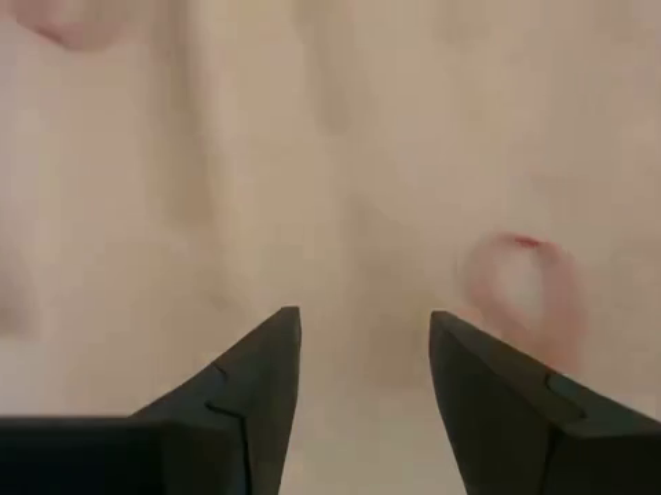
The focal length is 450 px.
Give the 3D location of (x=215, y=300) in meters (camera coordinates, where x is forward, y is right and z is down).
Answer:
(0.172, -0.044, 0.020)

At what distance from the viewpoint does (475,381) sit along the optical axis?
0.080m

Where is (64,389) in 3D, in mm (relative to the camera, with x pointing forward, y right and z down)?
(178, -108, 58)

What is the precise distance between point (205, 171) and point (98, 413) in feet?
0.345

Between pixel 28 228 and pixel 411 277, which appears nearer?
pixel 411 277

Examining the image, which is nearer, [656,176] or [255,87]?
[656,176]

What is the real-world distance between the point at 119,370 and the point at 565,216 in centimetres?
17.7

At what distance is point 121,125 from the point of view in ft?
0.609

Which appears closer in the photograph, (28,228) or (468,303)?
(468,303)

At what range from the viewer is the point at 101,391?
176 millimetres

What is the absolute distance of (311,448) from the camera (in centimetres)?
16.0

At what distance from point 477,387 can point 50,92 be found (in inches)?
8.23

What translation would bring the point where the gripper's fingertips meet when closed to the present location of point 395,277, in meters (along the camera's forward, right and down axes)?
(0.052, 0.014, -0.008)

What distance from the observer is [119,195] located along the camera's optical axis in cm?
18.3

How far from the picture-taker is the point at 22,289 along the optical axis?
18.6 centimetres

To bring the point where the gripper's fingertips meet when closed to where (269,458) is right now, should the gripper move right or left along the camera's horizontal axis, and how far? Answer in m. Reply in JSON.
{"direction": "left", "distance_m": 0.020}

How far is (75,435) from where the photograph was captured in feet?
0.112

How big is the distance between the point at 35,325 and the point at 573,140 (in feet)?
0.726

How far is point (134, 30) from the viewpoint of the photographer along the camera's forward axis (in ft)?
0.620

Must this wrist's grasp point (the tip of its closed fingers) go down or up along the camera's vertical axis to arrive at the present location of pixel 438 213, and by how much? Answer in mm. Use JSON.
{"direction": "up", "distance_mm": 31}

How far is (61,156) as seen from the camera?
0.620ft

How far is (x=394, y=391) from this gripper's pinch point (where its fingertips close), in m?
0.059

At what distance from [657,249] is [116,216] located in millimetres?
200

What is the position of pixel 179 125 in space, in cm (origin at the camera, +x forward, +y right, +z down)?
(18.1, -6.2, -5.0)

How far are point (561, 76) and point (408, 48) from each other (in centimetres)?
5.6
